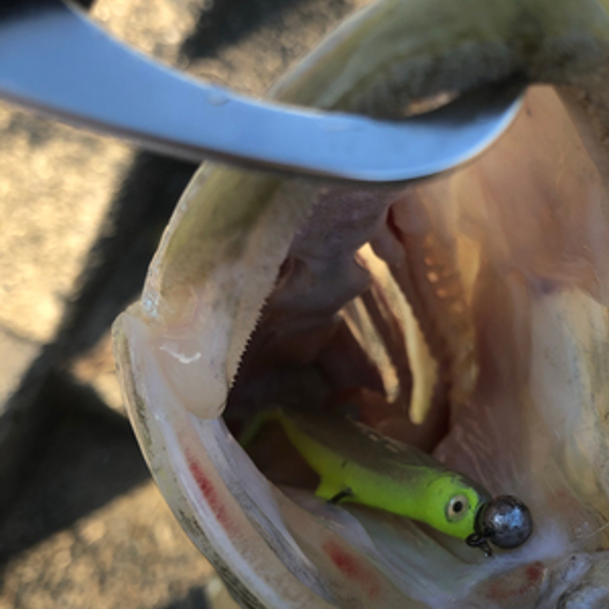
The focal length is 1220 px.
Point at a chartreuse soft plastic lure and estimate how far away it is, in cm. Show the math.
Position in the image: (396, 480)
Endpoints: (256, 419), (526, 536)
Size in pixels = √((526 - 256)² + (536 - 419)²) = 294 px
True size ≈ 5.2 cm
Distance from the camera = focal length × true size / size in pixels = 1220 × 5.2 / 294 = 21.6 cm
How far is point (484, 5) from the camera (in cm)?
14.7
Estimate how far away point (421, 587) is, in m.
0.20
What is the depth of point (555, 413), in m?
0.21
